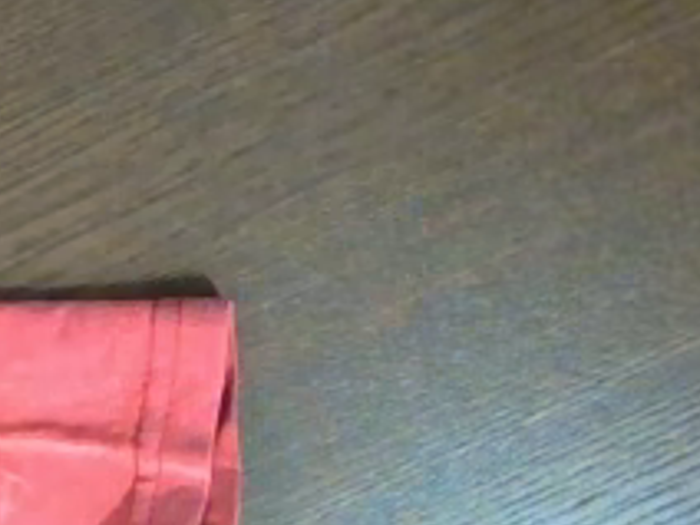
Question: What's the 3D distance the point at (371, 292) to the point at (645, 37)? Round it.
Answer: About 9 cm.

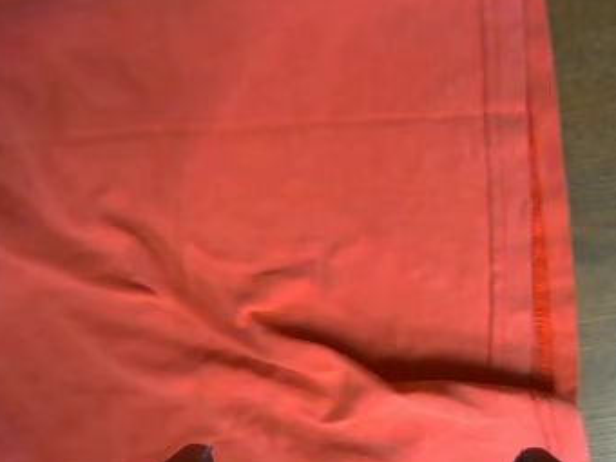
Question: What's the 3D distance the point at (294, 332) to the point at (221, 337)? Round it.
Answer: About 4 cm.

